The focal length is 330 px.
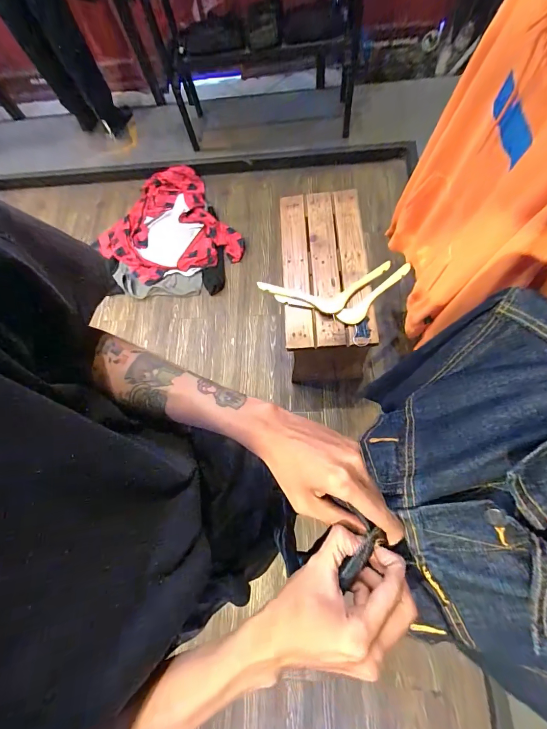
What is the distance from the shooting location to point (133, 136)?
1.990 metres

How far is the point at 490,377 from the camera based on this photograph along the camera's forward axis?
1.086 ft

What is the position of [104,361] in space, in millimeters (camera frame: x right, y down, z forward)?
(-178, -3, 349)

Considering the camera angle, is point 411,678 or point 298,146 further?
point 298,146

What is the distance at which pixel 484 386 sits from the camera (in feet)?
1.081

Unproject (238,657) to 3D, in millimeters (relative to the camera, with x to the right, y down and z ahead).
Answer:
(-28, 235, 267)

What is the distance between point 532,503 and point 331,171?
6.686 feet

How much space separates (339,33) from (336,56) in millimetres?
121

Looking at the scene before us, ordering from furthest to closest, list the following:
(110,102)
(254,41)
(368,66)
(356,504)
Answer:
1. (110,102)
2. (368,66)
3. (254,41)
4. (356,504)

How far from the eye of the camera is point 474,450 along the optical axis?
0.282 meters

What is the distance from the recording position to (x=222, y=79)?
2.105 m

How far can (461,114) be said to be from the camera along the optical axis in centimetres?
70.9

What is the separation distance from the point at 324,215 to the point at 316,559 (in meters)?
1.159

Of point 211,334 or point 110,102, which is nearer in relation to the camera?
point 211,334

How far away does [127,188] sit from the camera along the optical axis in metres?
1.966

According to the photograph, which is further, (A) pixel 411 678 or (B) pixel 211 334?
(B) pixel 211 334

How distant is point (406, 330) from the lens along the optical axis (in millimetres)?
1016

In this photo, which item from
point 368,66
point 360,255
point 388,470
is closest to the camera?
point 388,470

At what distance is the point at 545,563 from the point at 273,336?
52.25 inches

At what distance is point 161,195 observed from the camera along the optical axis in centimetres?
185.6

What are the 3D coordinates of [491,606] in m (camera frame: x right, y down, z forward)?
(0.179, 0.199, 0.272)

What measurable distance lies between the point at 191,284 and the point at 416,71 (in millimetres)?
1718

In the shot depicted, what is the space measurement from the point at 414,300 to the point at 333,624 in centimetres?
91.6
